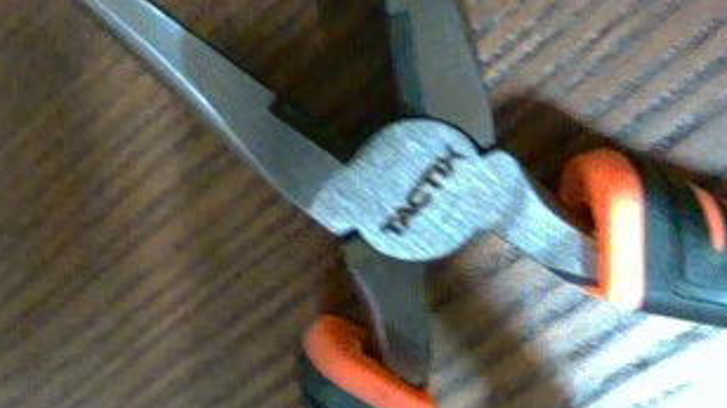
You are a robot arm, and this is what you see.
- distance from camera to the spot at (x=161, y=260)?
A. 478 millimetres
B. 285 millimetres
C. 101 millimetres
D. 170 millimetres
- C
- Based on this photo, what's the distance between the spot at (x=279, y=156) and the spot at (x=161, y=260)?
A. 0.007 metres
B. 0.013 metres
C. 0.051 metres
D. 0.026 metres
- D
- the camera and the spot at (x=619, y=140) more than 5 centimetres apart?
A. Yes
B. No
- A
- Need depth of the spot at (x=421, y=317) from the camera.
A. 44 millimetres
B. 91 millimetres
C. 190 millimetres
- B
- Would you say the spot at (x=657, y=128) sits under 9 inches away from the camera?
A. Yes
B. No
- A
